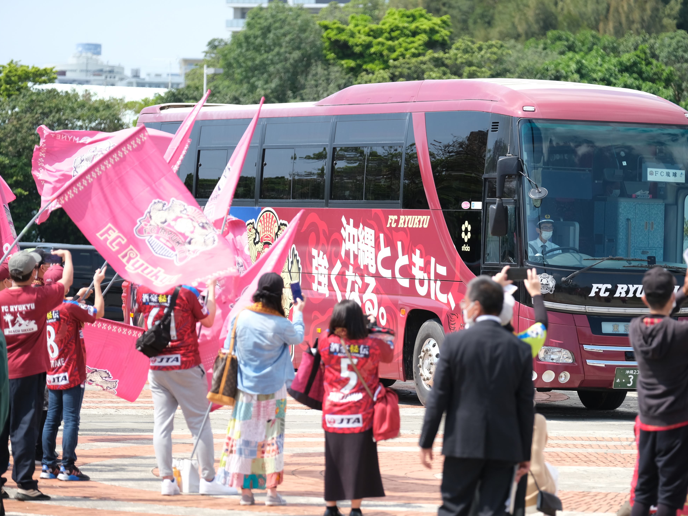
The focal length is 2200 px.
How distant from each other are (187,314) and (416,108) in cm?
1351

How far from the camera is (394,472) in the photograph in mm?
19138

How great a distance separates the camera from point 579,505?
16284mm

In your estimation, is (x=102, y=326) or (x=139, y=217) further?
(x=102, y=326)

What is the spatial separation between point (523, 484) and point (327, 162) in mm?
19544

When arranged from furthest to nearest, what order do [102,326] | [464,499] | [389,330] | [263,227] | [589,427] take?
[263,227] → [589,427] → [102,326] → [389,330] → [464,499]

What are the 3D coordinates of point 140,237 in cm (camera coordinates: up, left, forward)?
(15, 150, 1623)

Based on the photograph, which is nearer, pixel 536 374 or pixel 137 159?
pixel 137 159

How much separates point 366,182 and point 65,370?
42.3ft

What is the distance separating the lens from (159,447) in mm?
16495

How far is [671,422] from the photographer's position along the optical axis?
42.4ft

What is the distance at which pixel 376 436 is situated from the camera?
14577mm

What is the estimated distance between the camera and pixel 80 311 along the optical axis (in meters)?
18.1

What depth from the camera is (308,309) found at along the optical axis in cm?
3216

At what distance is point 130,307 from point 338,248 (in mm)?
14848

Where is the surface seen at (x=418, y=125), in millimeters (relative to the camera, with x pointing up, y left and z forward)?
(1770, -999, 29447)

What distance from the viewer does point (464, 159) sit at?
1099 inches

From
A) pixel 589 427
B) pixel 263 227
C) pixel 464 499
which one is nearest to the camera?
pixel 464 499

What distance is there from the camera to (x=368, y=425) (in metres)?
14.7

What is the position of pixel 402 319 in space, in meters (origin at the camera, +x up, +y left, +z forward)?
(-0.81, -0.77, 29.28)

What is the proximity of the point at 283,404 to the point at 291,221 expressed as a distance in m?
12.2

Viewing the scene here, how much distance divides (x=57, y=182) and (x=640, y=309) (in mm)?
7647

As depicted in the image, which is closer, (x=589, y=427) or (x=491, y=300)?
(x=491, y=300)
